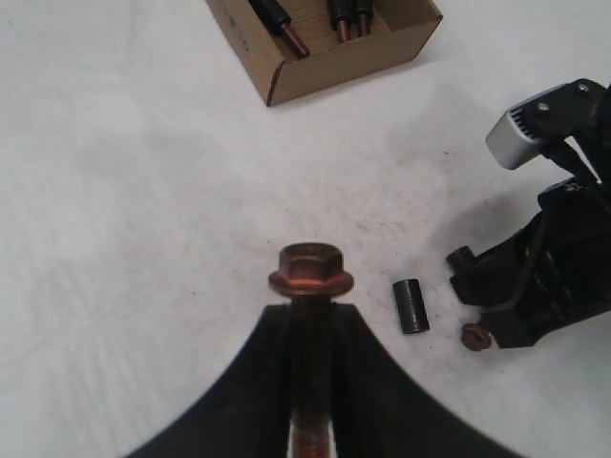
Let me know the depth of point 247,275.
Depth: 12.1 in.
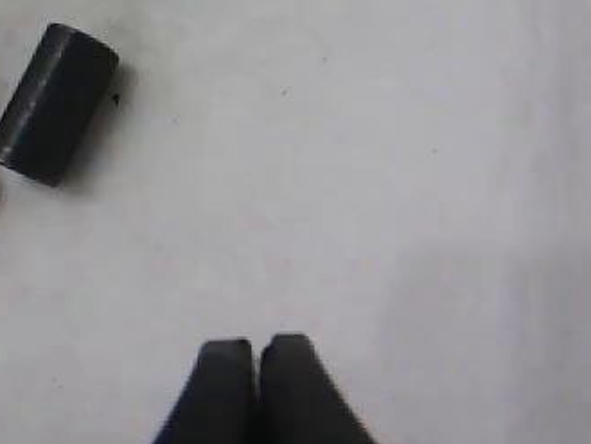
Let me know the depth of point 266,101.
Depth: 7.4 in.
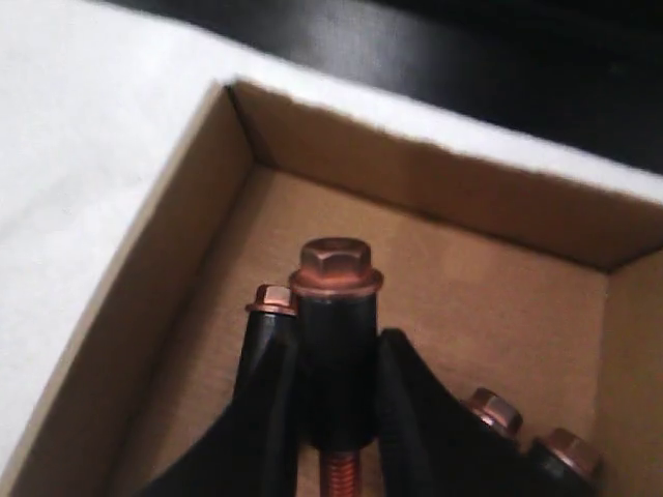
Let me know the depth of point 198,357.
Depth: 8.2 in.
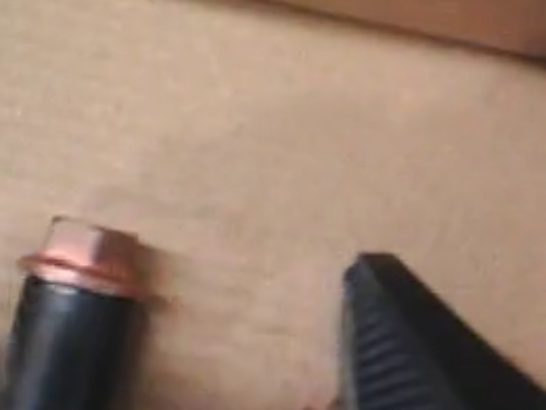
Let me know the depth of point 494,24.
Depth: 7.1 in.
